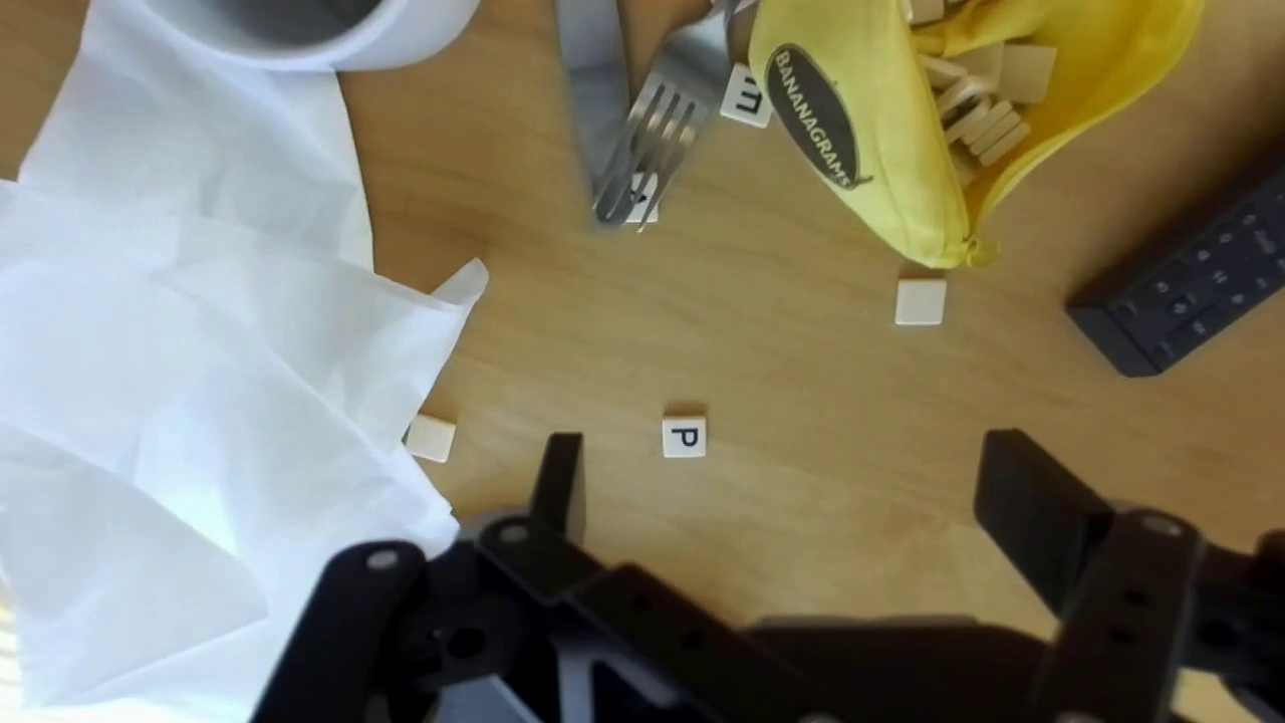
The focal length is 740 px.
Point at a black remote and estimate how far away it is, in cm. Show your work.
Position in the image: (1196, 271)
Edge pixels: (1169, 219), (1241, 317)
Span in the image = sqrt((1241 - 1169)^2 + (317 - 219)^2) = 122 px
Actual span ≈ 4.6 cm
Distance = focal length * actual span / span in the image = 740 * 4.6 / 122 = 27.9 cm
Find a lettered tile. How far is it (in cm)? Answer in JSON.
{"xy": [746, 96], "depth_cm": 26.9}
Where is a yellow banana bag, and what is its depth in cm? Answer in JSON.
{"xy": [852, 151], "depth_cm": 24.3}
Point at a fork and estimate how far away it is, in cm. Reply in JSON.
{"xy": [675, 104], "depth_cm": 26.9}
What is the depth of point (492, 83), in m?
0.270
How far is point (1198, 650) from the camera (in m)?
0.113
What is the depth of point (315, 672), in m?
0.086
